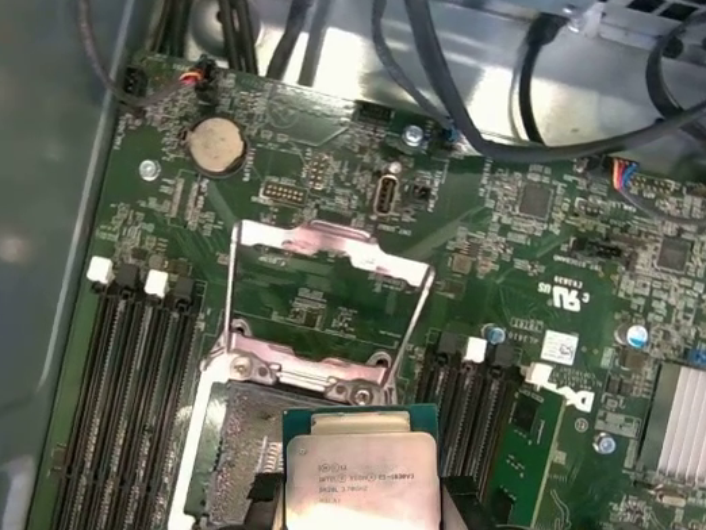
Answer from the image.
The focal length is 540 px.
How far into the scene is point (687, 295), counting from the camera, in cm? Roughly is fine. 21
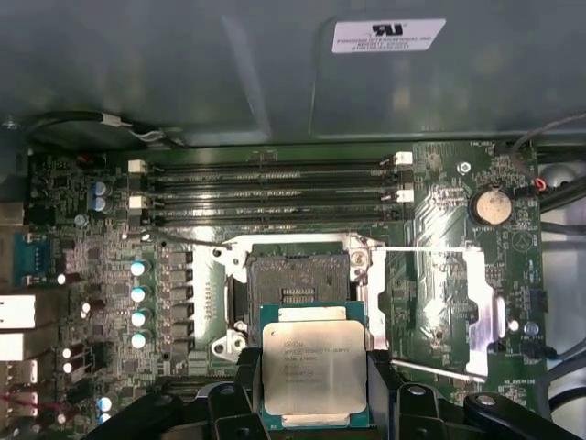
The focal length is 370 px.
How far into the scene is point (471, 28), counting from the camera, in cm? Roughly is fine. 10
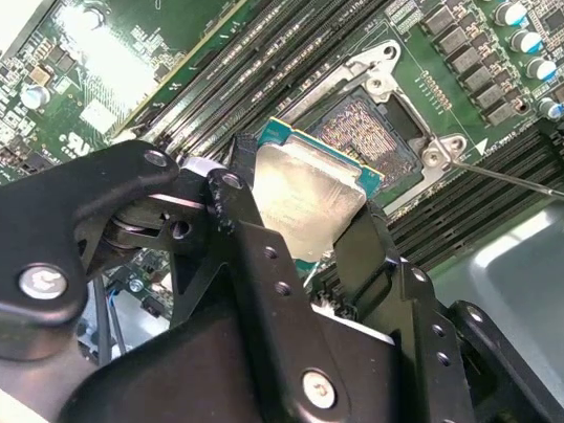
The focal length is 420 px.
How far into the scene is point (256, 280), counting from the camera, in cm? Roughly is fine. 8
